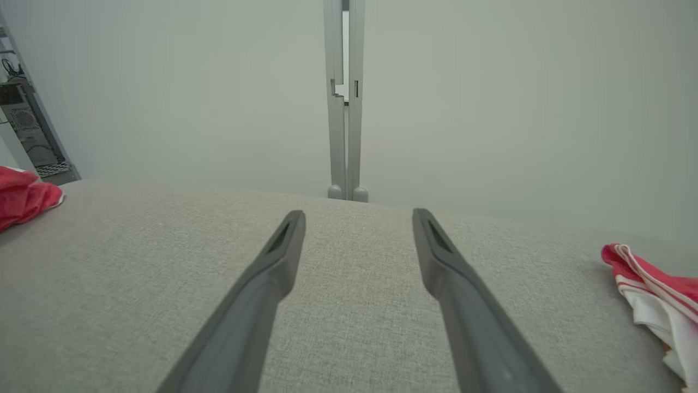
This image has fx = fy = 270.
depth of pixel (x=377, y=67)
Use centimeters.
56 cm
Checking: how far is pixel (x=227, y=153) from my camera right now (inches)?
29 in
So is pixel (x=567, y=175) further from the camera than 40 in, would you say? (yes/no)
no
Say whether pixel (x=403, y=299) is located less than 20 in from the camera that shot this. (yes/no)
yes
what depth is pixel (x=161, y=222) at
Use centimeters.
34 cm
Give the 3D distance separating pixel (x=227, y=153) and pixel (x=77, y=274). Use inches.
21 in
